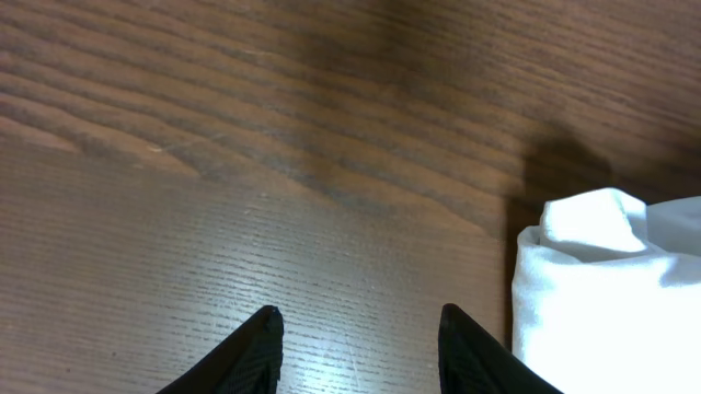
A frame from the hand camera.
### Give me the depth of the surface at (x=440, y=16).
Around 0.188 meters

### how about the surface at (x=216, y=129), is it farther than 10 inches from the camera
No

